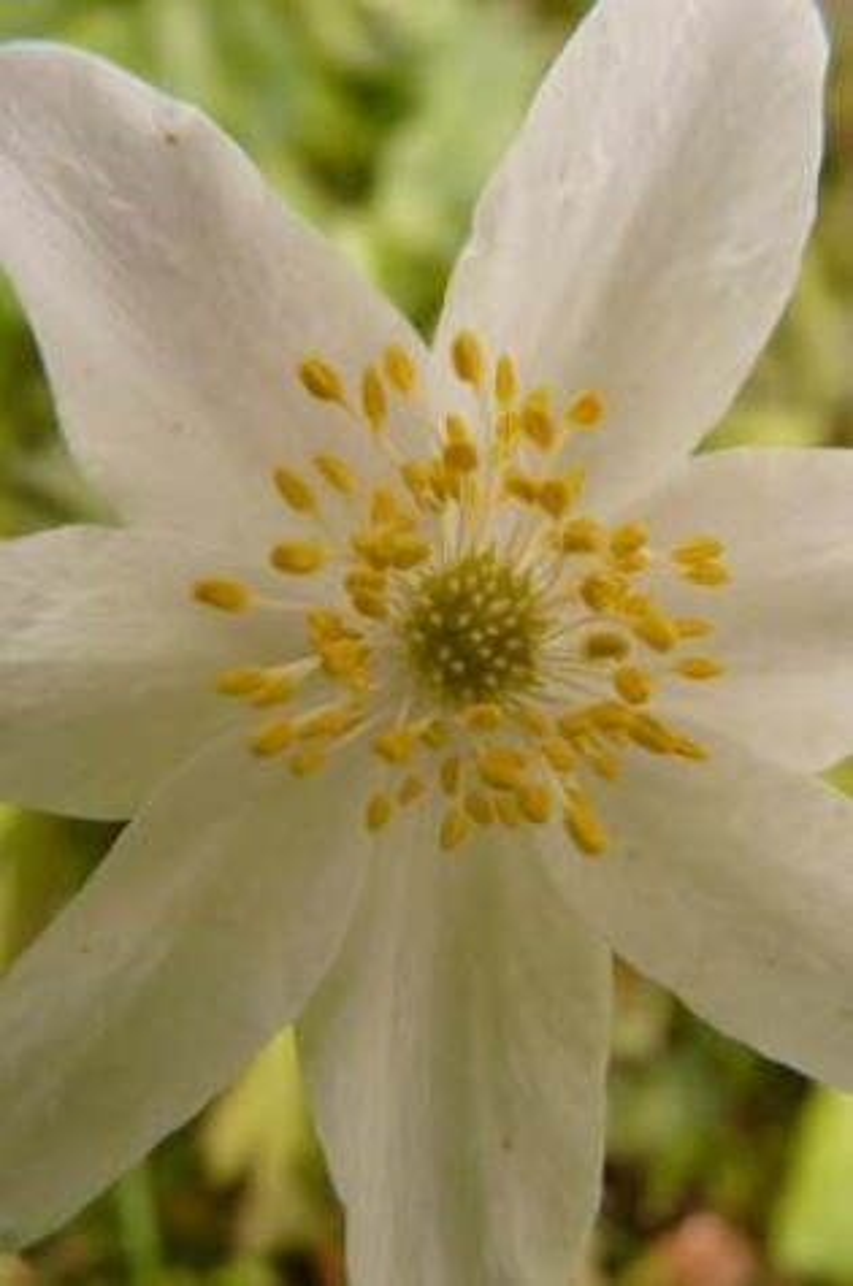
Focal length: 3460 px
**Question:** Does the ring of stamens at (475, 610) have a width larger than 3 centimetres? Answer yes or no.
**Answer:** No.

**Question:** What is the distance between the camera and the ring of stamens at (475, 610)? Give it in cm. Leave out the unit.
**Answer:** 8.8

